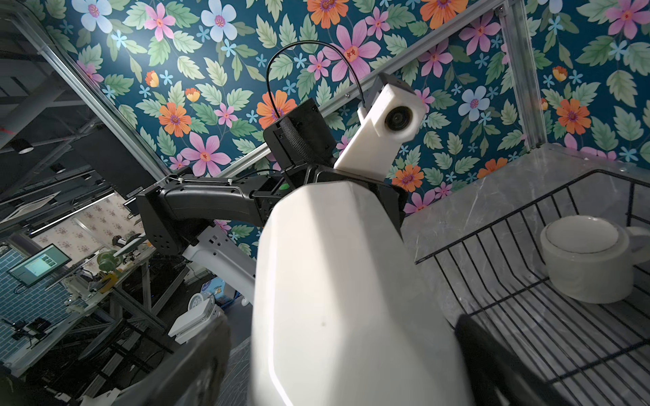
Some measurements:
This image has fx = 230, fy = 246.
1. Is the white mug less than 10 centimeters from where the fingers end? (Y/N)
N.
